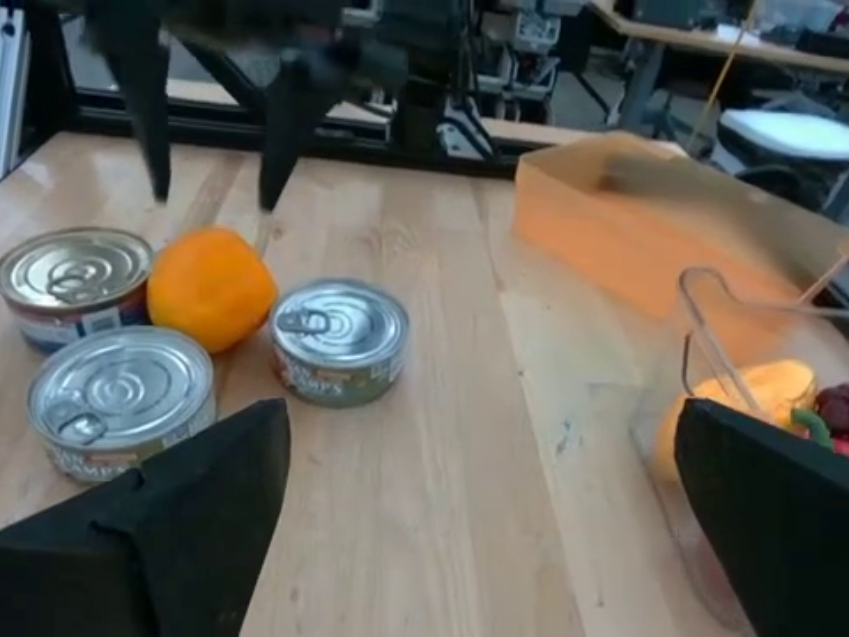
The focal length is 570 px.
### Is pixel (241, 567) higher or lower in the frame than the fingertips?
In the frame, pixel (241, 567) appears lower than the fingertips.

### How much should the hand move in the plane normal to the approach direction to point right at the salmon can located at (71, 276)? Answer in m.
Shift 0.220m left and 0.037m down.

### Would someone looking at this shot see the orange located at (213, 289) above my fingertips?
Yes.

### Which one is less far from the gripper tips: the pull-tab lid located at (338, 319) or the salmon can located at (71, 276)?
That's the pull-tab lid.

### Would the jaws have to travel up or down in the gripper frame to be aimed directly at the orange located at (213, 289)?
You'd move down.

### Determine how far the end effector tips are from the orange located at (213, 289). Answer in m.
Looks like 0.255m.

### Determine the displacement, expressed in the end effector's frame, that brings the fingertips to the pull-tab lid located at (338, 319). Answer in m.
Move 0.064m left, 0.066m down and 0.231m forward.

